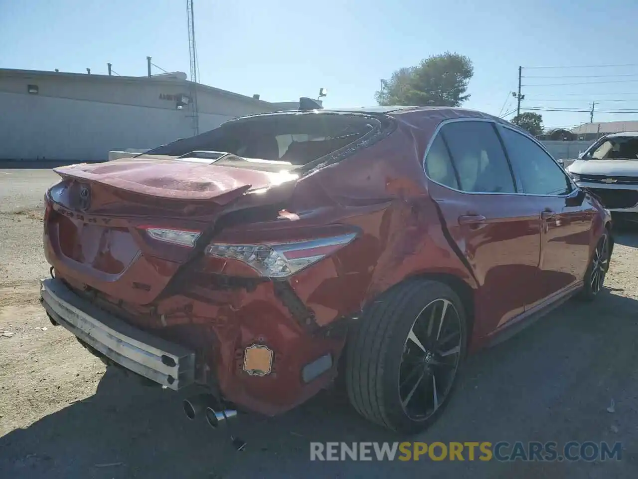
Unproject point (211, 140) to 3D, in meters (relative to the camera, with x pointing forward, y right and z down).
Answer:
(3.70, -0.81, -0.74)

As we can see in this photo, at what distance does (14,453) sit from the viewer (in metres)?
2.47

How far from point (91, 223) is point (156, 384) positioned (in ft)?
2.69

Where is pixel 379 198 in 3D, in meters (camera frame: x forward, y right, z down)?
(2.35, 0.29, -0.19)

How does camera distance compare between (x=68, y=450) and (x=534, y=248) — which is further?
(x=534, y=248)

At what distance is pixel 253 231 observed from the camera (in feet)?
6.47

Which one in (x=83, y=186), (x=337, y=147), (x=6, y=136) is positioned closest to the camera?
(x=83, y=186)

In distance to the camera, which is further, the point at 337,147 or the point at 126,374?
the point at 337,147

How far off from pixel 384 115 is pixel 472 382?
186 centimetres

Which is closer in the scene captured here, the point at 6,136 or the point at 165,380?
the point at 165,380

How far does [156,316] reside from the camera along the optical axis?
215 centimetres

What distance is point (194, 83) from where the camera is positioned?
31312 millimetres

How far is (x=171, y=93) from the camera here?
105 feet

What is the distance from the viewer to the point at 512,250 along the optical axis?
313 cm

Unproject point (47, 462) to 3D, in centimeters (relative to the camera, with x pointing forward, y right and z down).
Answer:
(242, -133, 109)

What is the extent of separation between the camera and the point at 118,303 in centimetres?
230

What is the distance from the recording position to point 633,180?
317 inches

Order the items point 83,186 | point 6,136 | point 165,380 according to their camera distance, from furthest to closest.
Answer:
point 6,136, point 83,186, point 165,380

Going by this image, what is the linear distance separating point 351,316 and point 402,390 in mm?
606

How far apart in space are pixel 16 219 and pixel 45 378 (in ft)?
20.1

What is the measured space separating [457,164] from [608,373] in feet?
6.28

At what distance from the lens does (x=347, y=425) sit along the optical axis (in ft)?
9.12

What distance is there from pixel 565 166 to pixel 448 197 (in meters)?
9.44
